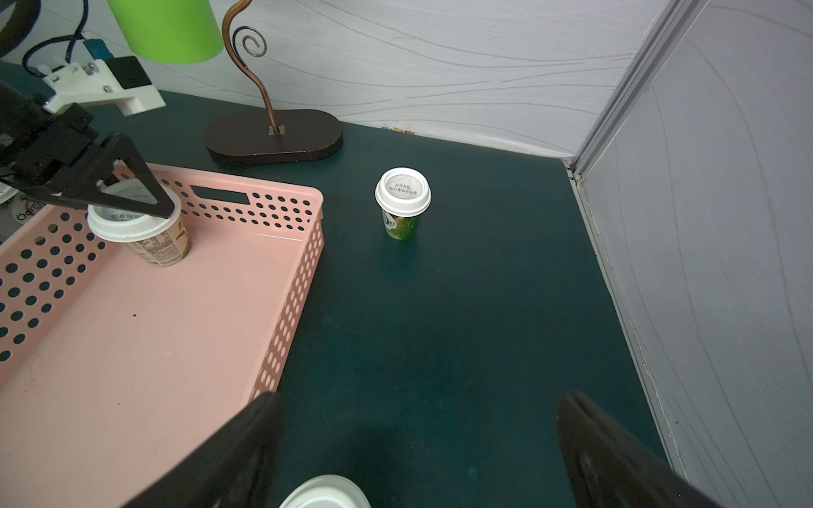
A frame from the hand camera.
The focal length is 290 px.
Operator: Scanning the photo from left to right, which object comes up first: the yogurt lid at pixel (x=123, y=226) or the green-labelled cup at pixel (x=402, y=189)?
Robot: The yogurt lid.
Operator: With col = int(2 * x / width), which index would the yogurt lid get, column 1 or column 0?
Robot: Column 0.
Operator: With x counting up from the image's left edge, would assigning the green-labelled cup at pixel (x=402, y=189)'s x to the white-lidded yogurt cup at pixel (x=156, y=237) by mistake give an x that is too large or too small?
Robot: Too large.
